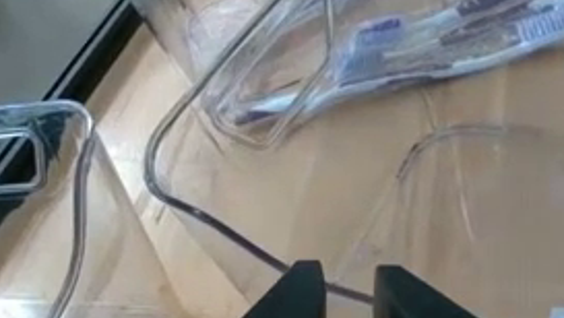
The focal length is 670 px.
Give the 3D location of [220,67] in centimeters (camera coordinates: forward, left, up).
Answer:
(43.4, 4.0, 5.9)

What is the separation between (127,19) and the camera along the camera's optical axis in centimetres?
52.3

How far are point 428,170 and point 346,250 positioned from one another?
56mm

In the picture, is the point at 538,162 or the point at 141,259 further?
the point at 141,259

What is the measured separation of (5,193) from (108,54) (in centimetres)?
14.8

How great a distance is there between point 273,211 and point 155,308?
70 millimetres

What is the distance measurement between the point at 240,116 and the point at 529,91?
0.15 meters

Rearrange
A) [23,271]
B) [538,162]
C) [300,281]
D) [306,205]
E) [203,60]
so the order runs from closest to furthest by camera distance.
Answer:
[300,281] → [538,162] → [306,205] → [23,271] → [203,60]

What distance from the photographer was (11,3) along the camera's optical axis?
3.54 meters

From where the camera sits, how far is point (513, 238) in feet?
0.85

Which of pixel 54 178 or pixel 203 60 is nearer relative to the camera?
pixel 54 178

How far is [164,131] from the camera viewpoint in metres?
0.40

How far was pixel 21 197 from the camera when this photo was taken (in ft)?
1.29

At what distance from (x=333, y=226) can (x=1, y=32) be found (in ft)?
10.92

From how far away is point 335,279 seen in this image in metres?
0.27

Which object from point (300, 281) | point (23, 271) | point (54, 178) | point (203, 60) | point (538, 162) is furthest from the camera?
point (203, 60)

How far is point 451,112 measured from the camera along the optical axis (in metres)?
0.33

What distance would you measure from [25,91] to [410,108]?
8.499 feet

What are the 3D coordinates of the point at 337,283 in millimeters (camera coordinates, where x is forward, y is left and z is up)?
(271, -23, -51)

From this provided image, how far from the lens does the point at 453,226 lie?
27.5 centimetres

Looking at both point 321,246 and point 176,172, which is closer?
point 321,246

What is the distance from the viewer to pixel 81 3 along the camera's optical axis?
126.63 inches

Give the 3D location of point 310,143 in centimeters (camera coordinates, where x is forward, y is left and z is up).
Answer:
(34.8, -1.5, 0.8)
